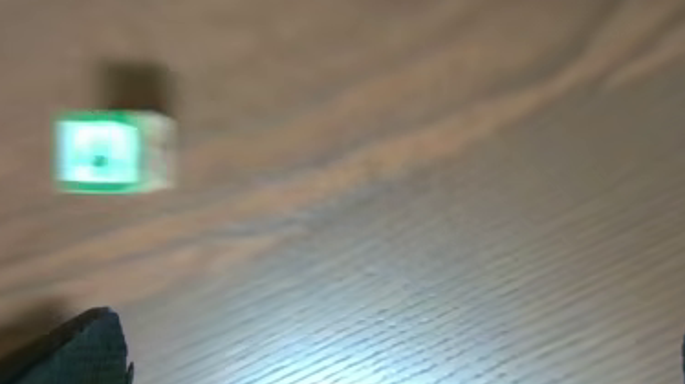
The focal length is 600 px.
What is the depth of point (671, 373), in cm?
24.8
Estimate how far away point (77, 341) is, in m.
0.09
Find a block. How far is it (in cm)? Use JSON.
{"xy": [114, 143], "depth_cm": 22.1}
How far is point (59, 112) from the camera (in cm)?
25.3
